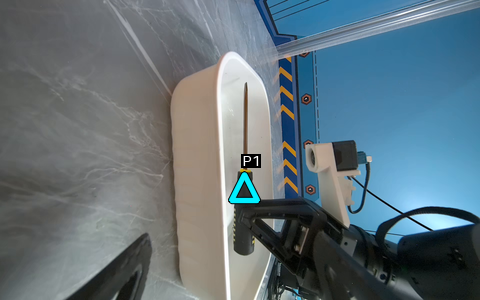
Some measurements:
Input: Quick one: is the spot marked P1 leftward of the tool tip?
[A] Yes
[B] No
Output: B
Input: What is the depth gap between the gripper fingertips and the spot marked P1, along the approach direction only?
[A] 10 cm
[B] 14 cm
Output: A
